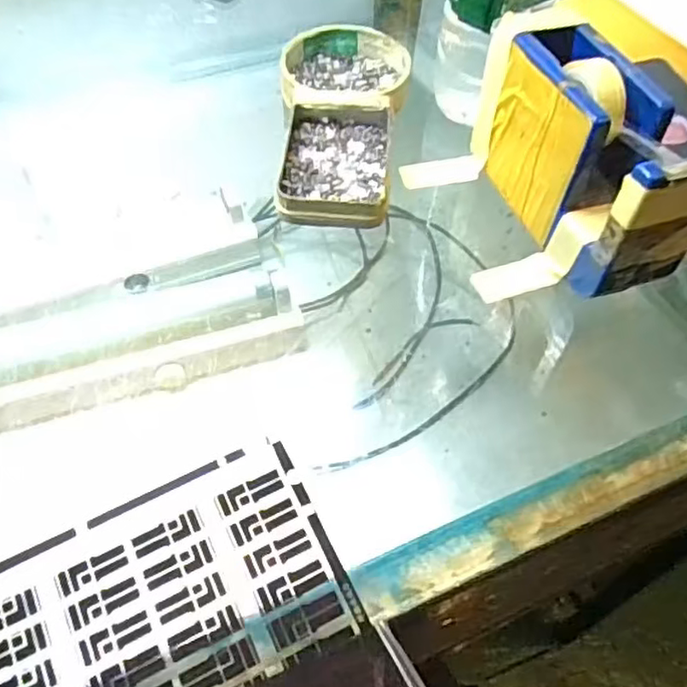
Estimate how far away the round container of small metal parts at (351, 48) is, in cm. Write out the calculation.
Edges: (279, 68), (411, 68)
True size ≈ 8.4 cm
Apparent size = 411 - 279 = 132 px
Focal length ≈ 650 px
Distance from the camera = focal length × true size / apparent size = 650 × 8.4 / 132 = 41.4 cm
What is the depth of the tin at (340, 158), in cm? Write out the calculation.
Edges: (333, 104), (333, 226)
True size ≈ 6.9 cm
Apparent size = 226 - 104 = 122 px
Distance from the camera = focal length × true size / apparent size = 650 × 6.9 / 122 = 36.8 cm
